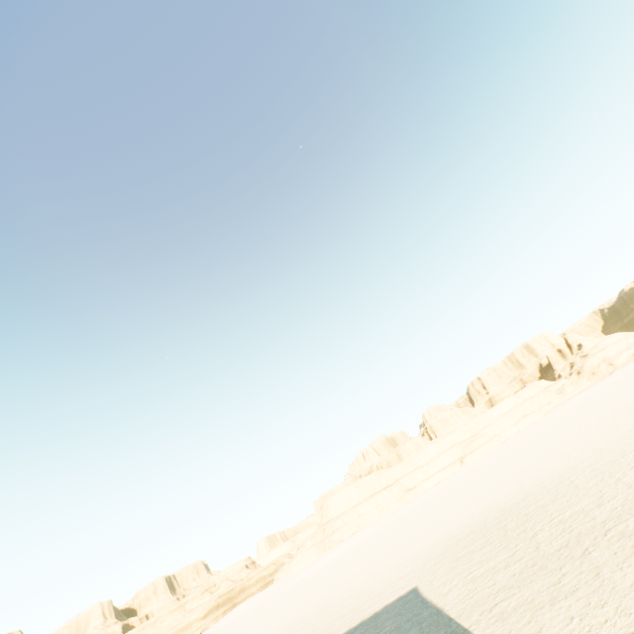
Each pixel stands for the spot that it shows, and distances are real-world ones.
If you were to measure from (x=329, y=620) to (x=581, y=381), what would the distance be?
89892mm

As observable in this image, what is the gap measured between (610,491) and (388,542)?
2778cm

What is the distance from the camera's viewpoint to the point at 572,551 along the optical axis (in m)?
8.76

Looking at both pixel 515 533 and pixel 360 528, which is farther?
pixel 360 528

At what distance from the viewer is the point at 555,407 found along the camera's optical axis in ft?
248

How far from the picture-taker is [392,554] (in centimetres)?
2484

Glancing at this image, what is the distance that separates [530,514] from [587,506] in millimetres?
3578

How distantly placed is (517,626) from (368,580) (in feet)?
58.5

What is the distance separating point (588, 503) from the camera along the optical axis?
36.7 ft

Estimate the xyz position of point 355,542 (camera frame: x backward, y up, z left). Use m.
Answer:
(-55.12, -39.19, -6.63)

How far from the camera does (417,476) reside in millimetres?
78500

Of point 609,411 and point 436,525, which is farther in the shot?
point 609,411

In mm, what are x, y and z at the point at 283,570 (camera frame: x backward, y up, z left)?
(-74500, -59484, 7799)

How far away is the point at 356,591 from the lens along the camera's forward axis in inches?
788

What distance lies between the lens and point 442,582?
12422 millimetres

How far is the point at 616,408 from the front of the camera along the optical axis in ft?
87.6

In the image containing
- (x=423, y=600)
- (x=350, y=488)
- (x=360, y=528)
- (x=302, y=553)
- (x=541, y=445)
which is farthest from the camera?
(x=350, y=488)

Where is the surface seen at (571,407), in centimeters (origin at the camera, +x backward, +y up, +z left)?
(-5700, -1630, -4569)

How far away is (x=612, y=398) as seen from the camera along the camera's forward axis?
3434 cm

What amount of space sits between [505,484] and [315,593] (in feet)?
65.8

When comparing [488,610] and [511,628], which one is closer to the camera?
[511,628]

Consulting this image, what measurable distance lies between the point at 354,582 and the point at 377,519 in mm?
53395

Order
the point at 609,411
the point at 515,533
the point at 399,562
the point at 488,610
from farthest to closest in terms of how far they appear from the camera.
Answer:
the point at 609,411 > the point at 399,562 > the point at 515,533 > the point at 488,610
